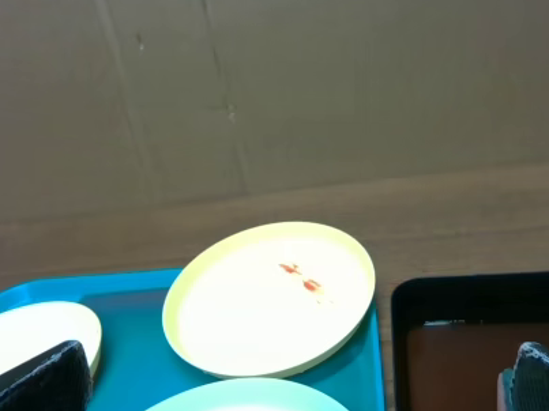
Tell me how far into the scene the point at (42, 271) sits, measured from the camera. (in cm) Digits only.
56.6
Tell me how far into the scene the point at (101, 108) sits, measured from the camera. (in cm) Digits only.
64.3
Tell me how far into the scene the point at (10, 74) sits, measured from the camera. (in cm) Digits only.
64.3
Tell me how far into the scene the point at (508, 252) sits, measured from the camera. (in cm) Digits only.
40.7
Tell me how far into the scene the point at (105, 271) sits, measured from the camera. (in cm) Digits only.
53.4
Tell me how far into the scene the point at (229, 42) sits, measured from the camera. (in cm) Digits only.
57.4
